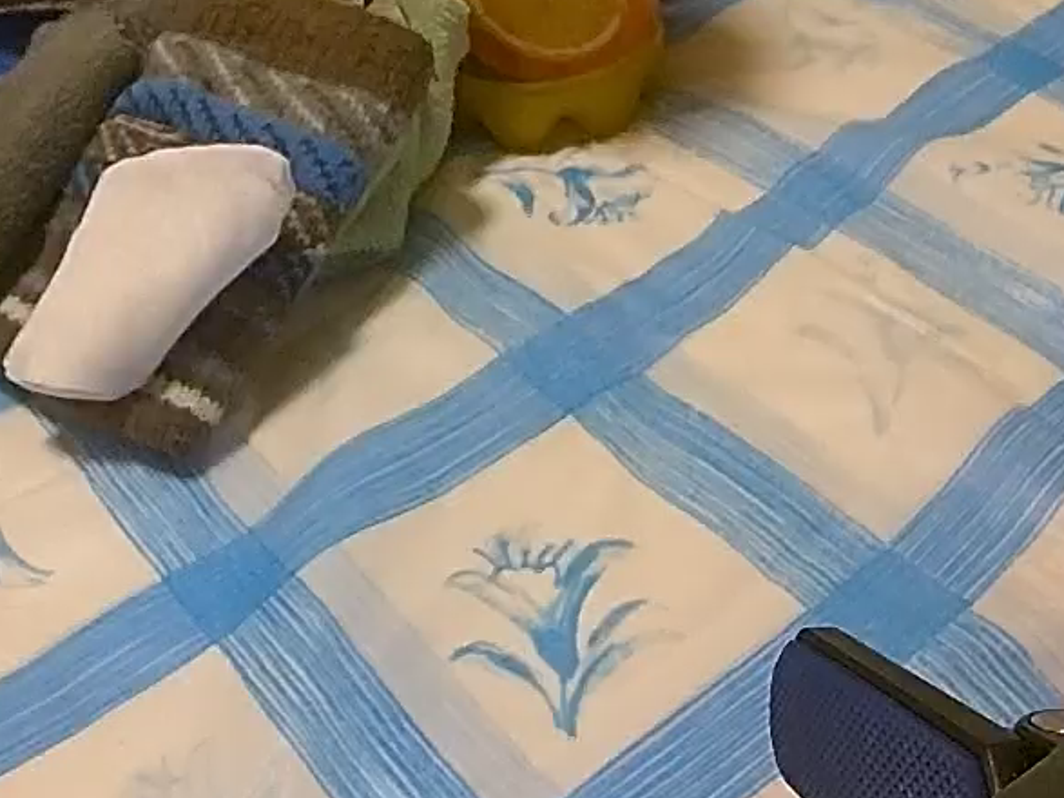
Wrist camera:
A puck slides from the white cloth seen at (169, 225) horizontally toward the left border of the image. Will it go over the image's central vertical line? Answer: no
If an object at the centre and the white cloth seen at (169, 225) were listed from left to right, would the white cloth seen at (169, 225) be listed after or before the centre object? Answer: before
